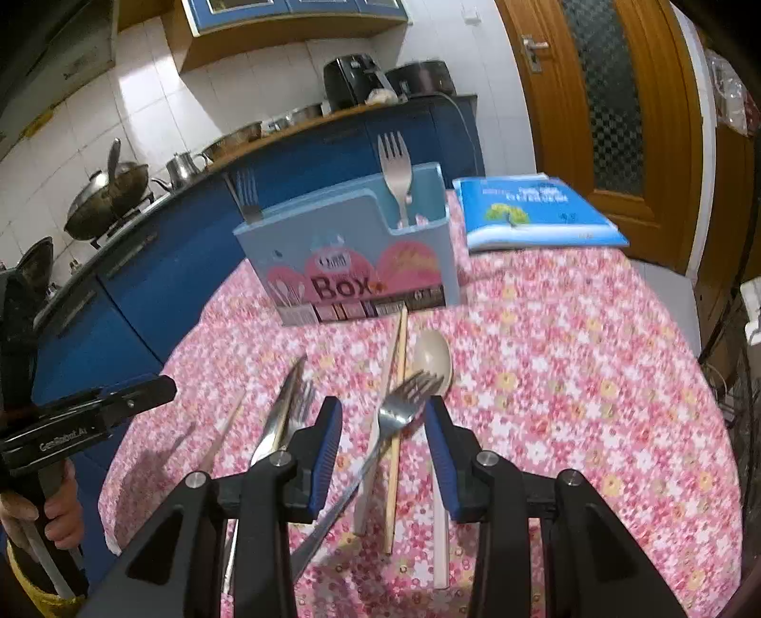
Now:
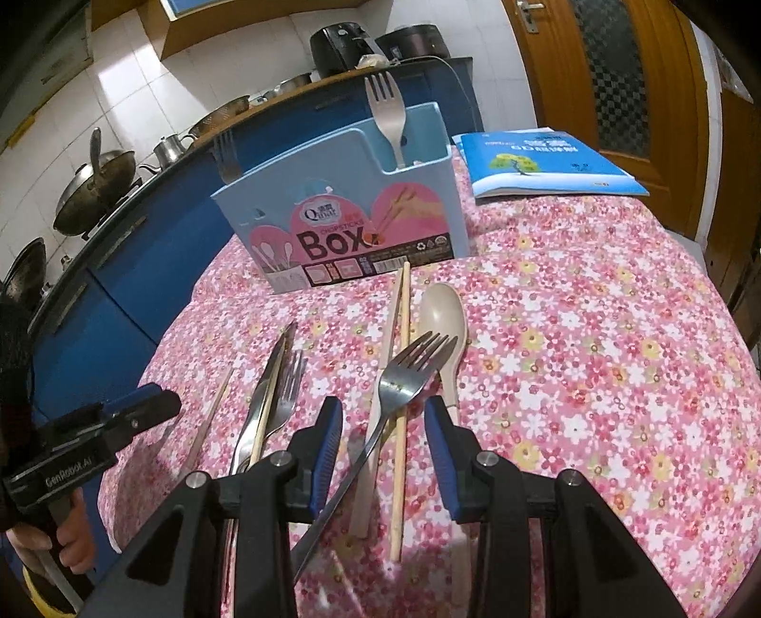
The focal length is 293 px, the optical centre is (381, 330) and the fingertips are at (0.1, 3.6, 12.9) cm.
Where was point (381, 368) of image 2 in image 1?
[379, 399]
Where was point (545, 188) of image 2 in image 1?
[532, 240]
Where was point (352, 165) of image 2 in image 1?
[363, 223]
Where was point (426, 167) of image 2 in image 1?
[427, 230]
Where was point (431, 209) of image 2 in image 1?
[428, 265]
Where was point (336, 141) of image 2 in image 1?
[351, 203]
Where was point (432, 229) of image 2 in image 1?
[428, 281]
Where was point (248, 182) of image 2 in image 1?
[270, 227]
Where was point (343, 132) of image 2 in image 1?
[358, 193]
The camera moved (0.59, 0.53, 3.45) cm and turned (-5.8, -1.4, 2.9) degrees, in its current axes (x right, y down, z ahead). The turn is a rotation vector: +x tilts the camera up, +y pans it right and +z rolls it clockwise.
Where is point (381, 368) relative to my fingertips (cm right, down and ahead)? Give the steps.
Match in image 1: (379, 399)
Lens distortion: small
Corrected for the turn = (379, 399) rotated by (5.8, 1.4, -2.9) degrees = (389, 368)
Shift in x = 389 − 381 = 8 px, too small to triangulate
Estimated depth ≈ 16.1 cm
Right of the camera = (x − centre x) × depth ÷ focal length = (381 − 381) × 16.1 ÷ 293 = 0.0 cm
Down from the camera = (y − centre y) × depth ÷ focal length = (368 − 330) × 16.1 ÷ 293 = 2.1 cm
Offset = (right, down, depth) − fingertips = (0.0, 2.1, 16.1) − (0.1, 3.6, 12.9) = (-0.1, -1.5, 3.2) cm
Between the fingers? no
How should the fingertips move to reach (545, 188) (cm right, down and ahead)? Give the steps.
Match in image 1: (532, 240)
Lens distortion: too large to triangulate
Estimated depth ≈ 21.6 cm
Right of the camera ≈ 15.2 cm
Down from the camera ≈ -13.2 cm
Offset = (right, down, depth) − fingertips = (15.2, -13.2, 21.6) − (0.1, 3.6, 12.9) = (15.1, -16.8, 8.7) cm
Between the fingers? no
